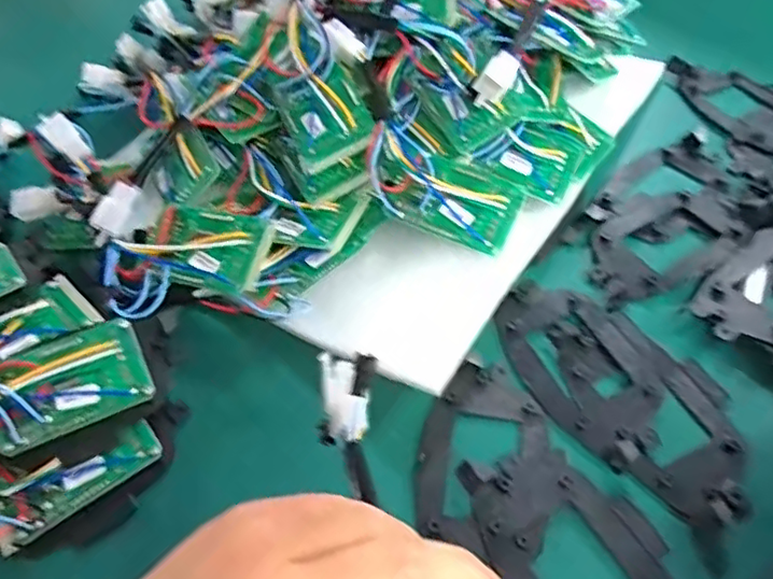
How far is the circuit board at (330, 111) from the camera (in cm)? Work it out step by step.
Opposite edges: (300, 76), (336, 162)
Physical size ≈ 5.8 cm
Size in pixels = √((336 − 300)² + (162 − 76)²) = 93 px
Focal length ≈ 640 px
Depth = focal length × physical size ÷ size in pixels = 640 × 5.8 ÷ 93 = 39.9 cm
